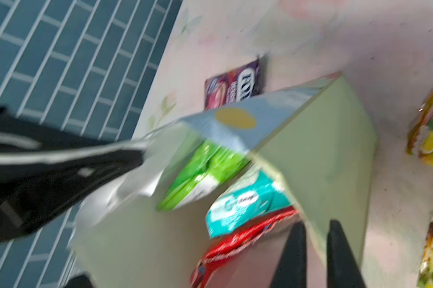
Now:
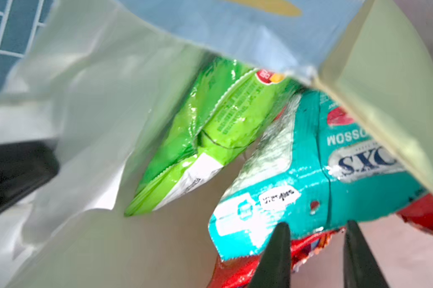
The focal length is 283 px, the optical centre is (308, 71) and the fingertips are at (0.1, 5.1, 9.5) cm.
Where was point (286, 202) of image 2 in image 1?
[250, 202]
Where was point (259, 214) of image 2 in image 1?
[235, 208]
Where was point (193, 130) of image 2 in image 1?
[205, 158]
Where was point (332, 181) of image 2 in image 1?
[274, 191]
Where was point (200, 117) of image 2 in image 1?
[210, 151]
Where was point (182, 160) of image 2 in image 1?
[196, 176]
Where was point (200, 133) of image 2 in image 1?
[209, 161]
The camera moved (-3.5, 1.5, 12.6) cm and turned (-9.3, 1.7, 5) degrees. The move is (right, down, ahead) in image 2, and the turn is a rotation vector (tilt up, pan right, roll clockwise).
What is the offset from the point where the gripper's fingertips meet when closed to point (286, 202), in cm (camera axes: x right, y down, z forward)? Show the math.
Same point in image 1: (250, 202)
Lens distortion: small, but non-square pixels can throw off triangulation
Depth: about 12.6 cm
Right of the camera: about -1.0 cm
Down from the camera: about 5.4 cm
Offset = (right, down, depth) - fingertips = (-1.0, 5.4, 12.6) - (0.1, 5.1, 9.5) = (-1.1, 0.3, 3.1) cm
Between the fingers? no
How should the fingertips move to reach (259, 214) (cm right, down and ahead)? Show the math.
Same point in image 1: (235, 208)
Lens distortion: small, but non-square pixels can throw off triangulation
Depth: about 13.1 cm
Right of the camera: about -2.3 cm
Down from the camera: about 6.2 cm
Offset = (right, down, depth) - fingertips = (-2.3, 6.2, 13.1) - (0.1, 5.1, 9.5) = (-2.4, 1.1, 3.6) cm
Between the fingers? no
